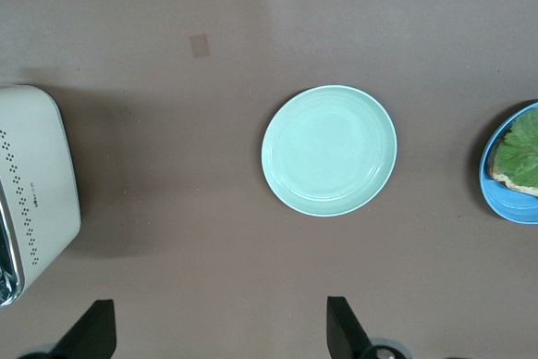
Q: Would pushing the toaster toward the gripper mean moving it rightward in the camera's view?
A: yes
Q: Suppose the toaster gets nudged to the left in the picture; would it end up more centred?
A: no
